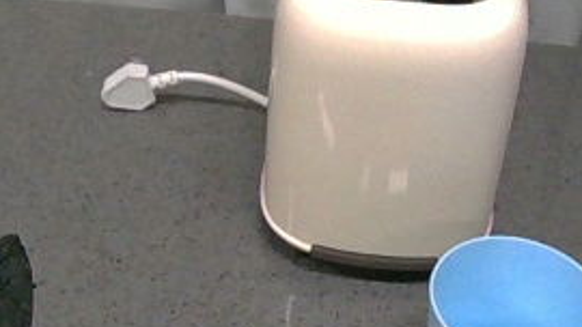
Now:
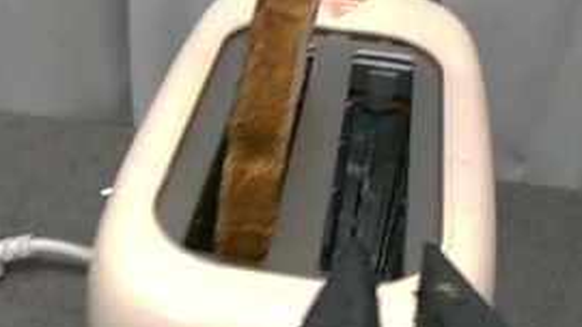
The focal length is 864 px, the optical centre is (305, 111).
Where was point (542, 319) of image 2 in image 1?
[551, 122]
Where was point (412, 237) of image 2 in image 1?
out of view
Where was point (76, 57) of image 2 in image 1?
out of view
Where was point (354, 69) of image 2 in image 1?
out of view
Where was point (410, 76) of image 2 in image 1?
out of view
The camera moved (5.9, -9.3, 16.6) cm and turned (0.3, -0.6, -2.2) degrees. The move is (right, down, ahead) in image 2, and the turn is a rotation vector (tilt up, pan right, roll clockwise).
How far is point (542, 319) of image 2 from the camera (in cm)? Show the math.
In image 1: (551, 122)
Lens distortion: small
Corrected for the turn = (551, 122) rotated by (-0.3, 0.6, 2.2) degrees = (560, 136)
Shift in y = 136 - 319 = -183 px
Pixels from centre = 136 - 111 = 25 px
Depth = (focal length * move down - pixels from centre * move ahead) / shift = (864 * (-9.3) - 25 * 16.6) / (-183) = (-8035.2 - 415) / (-183) = -8450.2 / (-183) = 46.2 cm
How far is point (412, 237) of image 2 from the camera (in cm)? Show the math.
In image 1: out of view, so can't triangulate
Estimated depth: about 26.2 cm
